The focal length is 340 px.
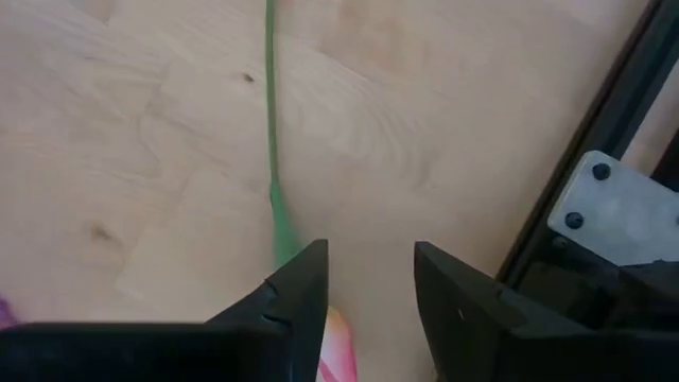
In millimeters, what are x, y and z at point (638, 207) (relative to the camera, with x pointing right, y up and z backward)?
(156, -7, -180)

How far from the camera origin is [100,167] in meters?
0.211

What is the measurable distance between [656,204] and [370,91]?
0.540 ft

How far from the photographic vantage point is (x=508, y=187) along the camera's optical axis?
0.212 metres

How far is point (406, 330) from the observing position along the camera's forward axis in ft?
0.701

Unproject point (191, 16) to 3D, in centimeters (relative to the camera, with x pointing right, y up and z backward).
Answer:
(-9.2, 10.8, -20.9)

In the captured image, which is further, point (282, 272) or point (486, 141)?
point (486, 141)

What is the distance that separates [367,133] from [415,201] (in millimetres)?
51

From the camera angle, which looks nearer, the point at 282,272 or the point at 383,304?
the point at 282,272

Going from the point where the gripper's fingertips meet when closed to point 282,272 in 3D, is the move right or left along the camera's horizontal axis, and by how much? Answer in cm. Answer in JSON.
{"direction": "left", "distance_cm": 2.4}

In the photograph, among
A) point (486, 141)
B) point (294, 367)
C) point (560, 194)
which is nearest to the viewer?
point (294, 367)

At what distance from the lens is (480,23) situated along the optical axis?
0.210 metres

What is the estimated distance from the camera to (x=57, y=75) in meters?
0.209

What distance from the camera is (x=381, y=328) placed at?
0.214 metres

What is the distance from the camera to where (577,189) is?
0.182m

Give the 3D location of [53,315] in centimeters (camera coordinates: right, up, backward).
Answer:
(-17.9, -7.6, -21.3)

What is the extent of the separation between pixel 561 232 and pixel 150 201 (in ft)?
0.783

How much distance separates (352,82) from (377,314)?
0.144 metres

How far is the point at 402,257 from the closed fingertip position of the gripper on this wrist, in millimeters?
109

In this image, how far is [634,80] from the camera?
0.652ft

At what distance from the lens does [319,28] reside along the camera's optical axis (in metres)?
0.209

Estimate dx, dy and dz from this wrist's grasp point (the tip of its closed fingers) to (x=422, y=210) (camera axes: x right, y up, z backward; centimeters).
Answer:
(3.9, 0.8, -10.3)

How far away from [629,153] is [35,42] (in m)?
0.361

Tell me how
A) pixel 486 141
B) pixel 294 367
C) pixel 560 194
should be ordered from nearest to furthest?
1. pixel 294 367
2. pixel 560 194
3. pixel 486 141

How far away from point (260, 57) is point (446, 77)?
0.114 m

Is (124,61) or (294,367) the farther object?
(124,61)

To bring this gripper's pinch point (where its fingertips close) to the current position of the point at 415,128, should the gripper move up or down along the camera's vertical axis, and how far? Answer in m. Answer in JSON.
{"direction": "up", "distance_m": 0.058}
